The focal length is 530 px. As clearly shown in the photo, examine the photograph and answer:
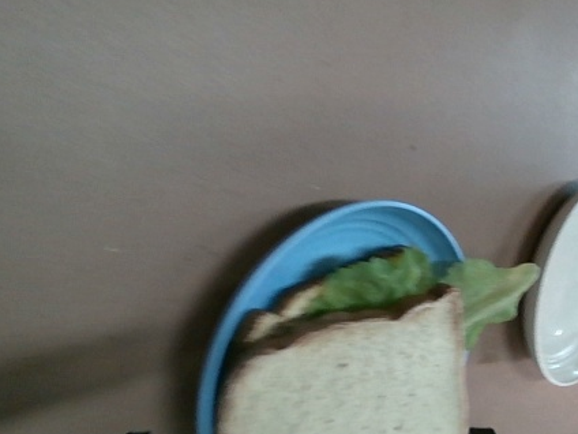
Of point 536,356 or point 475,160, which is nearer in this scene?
point 475,160

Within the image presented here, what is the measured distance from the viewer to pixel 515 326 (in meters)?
0.440

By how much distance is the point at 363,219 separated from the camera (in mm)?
293

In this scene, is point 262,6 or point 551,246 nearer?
point 262,6

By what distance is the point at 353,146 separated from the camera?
302 millimetres

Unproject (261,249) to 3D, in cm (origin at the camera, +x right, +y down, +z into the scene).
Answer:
(-1.4, 1.7, 28.0)

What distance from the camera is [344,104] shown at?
293mm

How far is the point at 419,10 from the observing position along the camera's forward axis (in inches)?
12.25

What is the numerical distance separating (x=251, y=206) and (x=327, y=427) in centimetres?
12.2

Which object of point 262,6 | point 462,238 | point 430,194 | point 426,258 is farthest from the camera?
point 462,238

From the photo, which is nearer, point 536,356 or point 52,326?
point 52,326

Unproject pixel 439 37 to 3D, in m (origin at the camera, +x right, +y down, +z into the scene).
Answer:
(0.094, -0.111, 0.324)

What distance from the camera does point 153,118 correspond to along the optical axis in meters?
0.238

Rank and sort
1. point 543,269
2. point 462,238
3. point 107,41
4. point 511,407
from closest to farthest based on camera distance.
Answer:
1. point 107,41
2. point 462,238
3. point 543,269
4. point 511,407

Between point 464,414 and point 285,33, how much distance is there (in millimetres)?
242

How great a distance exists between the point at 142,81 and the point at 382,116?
0.139m

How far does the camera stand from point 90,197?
0.229m

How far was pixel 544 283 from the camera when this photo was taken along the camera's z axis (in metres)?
0.444

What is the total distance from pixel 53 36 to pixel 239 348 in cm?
15.5

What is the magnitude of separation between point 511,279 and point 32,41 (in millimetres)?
304

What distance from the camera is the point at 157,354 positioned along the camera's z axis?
0.258m

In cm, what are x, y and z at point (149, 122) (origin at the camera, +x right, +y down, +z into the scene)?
(-5.9, -4.1, 23.7)

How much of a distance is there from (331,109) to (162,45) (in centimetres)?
9.5
